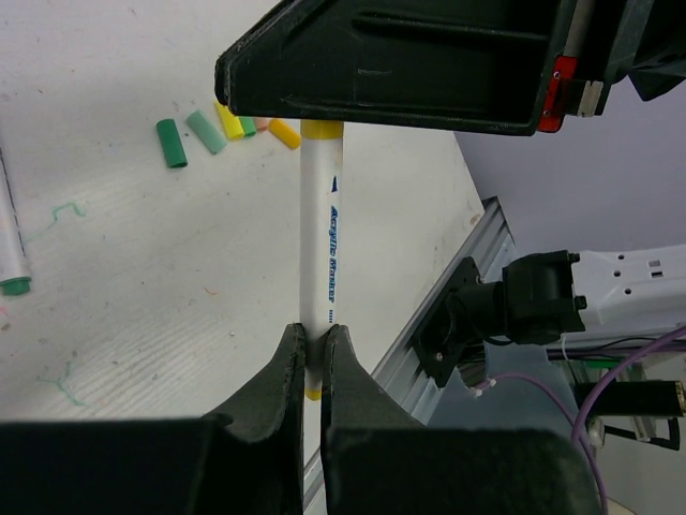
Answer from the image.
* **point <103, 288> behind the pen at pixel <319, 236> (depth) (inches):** 3.7
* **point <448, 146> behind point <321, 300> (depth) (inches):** 19.5
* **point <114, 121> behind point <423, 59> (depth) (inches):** 5.6
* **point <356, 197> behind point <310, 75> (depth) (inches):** 12.7
